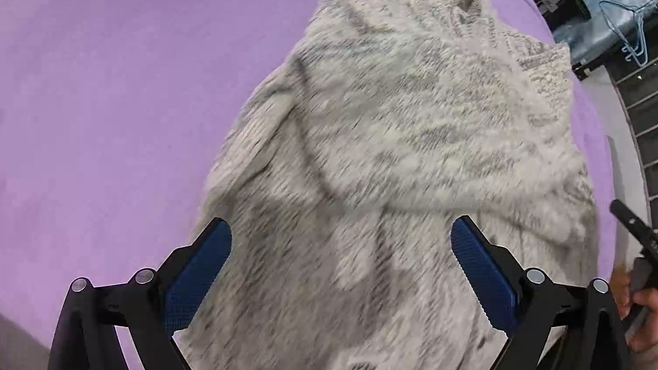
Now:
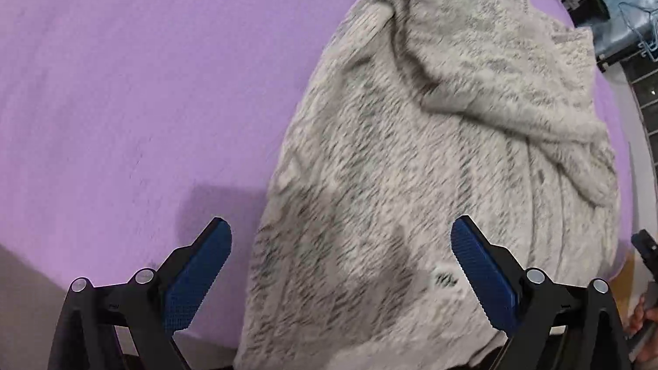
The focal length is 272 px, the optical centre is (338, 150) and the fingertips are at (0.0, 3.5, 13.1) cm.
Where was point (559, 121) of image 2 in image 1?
[514, 187]
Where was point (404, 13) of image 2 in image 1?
[304, 104]
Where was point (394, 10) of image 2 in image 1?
[294, 100]
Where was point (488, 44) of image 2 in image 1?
[427, 107]
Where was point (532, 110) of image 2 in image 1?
[475, 188]
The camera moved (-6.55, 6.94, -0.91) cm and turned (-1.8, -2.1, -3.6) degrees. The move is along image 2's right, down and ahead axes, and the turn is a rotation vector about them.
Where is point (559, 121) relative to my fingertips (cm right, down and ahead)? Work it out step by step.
In image 1: (514, 187)
Lens distortion: too large to triangulate
Estimated depth ~ 21.9 cm
Right of the camera ~ 23.6 cm
Down from the camera ~ -3.1 cm
Offset = (right, down, depth) - fingertips = (23.6, -3.1, 21.9) - (0.0, 3.5, 13.1) = (23.6, -6.6, 8.8) cm
Would closing now pinch that exact spot? no
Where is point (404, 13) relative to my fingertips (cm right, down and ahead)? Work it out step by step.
In image 1: (304, 104)
Lens distortion: too large to triangulate
Estimated depth ~ 19.1 cm
Right of the camera ~ 5.2 cm
Down from the camera ~ -10.8 cm
Offset = (right, down, depth) - fingertips = (5.2, -10.8, 19.1) - (0.0, 3.5, 13.1) = (5.2, -14.3, 6.0) cm
Would closing now pinch that exact spot? no
